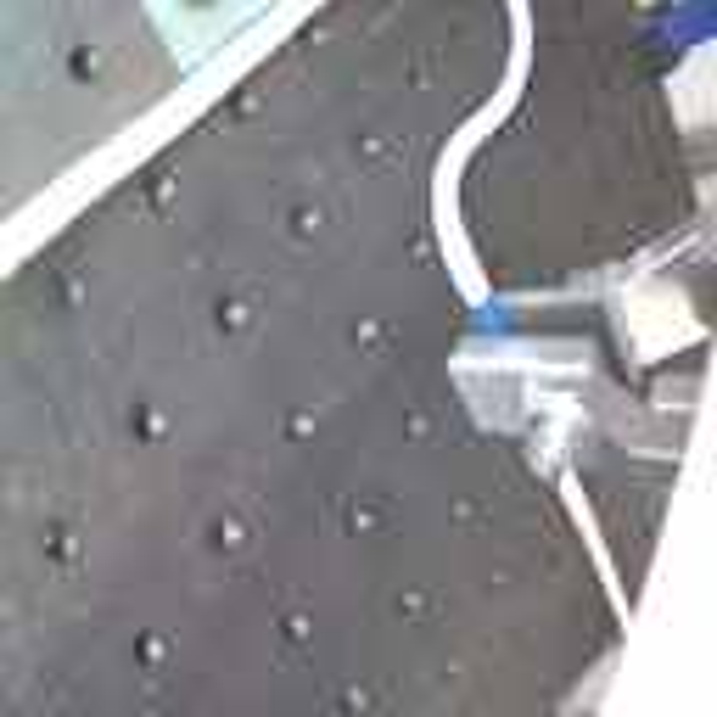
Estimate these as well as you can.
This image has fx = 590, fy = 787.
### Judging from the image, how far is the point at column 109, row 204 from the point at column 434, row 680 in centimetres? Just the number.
12.5

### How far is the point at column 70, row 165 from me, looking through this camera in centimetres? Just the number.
10.1

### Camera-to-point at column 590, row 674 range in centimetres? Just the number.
20.2

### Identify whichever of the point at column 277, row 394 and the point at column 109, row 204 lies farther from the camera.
point at column 277, row 394

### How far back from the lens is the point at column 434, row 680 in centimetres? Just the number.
15.6

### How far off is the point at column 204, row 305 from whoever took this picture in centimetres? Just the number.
11.8

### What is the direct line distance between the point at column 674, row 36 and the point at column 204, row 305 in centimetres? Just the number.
23.8

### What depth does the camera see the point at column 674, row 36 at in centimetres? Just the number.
23.3

